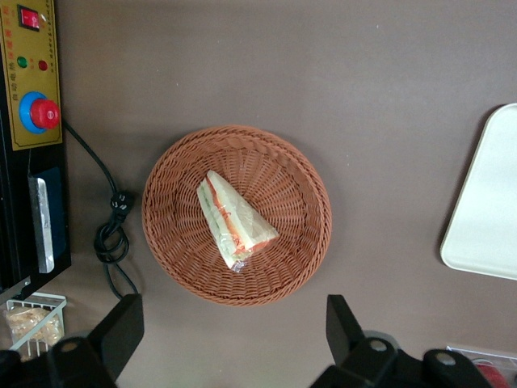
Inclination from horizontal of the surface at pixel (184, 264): 58 degrees
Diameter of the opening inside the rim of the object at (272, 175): 275 millimetres
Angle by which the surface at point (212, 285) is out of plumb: 32 degrees
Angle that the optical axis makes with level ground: 73 degrees
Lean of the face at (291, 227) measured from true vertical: 86 degrees
